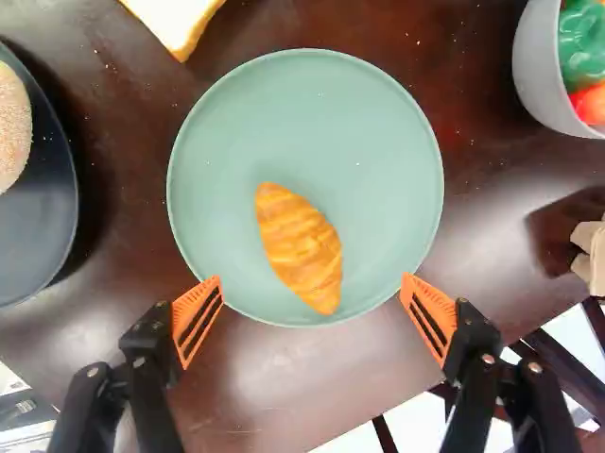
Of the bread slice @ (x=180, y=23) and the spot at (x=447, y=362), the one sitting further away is the bread slice @ (x=180, y=23).
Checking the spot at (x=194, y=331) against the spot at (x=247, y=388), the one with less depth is the spot at (x=194, y=331).
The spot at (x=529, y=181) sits 0.251 metres from the camera.
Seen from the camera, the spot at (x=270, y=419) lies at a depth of 0.296 metres.
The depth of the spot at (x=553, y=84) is 0.166 metres.
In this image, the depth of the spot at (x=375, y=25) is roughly 0.193 metres.
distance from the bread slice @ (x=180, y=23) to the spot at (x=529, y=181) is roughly 0.369 metres
